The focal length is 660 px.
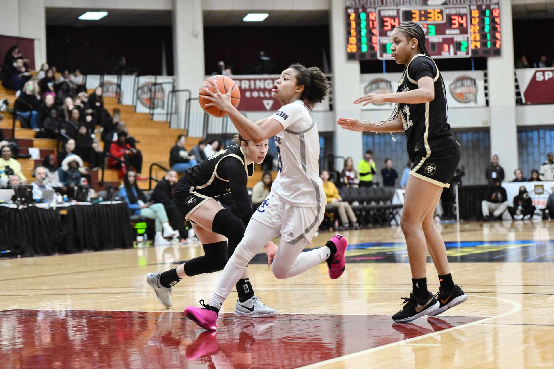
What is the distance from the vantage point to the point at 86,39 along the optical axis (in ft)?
76.3

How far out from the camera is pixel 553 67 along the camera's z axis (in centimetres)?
2219

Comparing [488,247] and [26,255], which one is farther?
[26,255]

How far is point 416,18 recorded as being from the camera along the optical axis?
19.7m

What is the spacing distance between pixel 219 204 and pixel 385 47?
16335mm

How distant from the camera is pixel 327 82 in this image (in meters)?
4.30

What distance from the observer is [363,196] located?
55.3 feet

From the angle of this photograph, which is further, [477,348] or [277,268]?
[277,268]

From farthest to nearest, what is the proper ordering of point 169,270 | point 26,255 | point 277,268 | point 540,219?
point 540,219, point 26,255, point 169,270, point 277,268

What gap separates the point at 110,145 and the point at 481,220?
1118 centimetres

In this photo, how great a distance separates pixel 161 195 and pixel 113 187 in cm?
187

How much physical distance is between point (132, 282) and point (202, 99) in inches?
125

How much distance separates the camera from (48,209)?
11336 millimetres

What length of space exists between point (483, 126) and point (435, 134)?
18.9 metres

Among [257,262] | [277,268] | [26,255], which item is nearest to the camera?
[277,268]

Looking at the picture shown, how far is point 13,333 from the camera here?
3979mm

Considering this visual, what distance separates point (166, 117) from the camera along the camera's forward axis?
20453 mm

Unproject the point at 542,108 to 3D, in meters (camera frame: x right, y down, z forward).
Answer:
(8.80, -2.50, 22.03)

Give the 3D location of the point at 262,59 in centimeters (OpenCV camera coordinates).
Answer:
(-50, -422, 2250)

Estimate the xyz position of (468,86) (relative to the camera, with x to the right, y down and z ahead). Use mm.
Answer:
(6337, -3247, 22031)

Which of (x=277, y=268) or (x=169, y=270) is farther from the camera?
(x=169, y=270)

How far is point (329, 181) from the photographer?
640 inches

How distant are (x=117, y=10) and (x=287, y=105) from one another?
18.6 meters
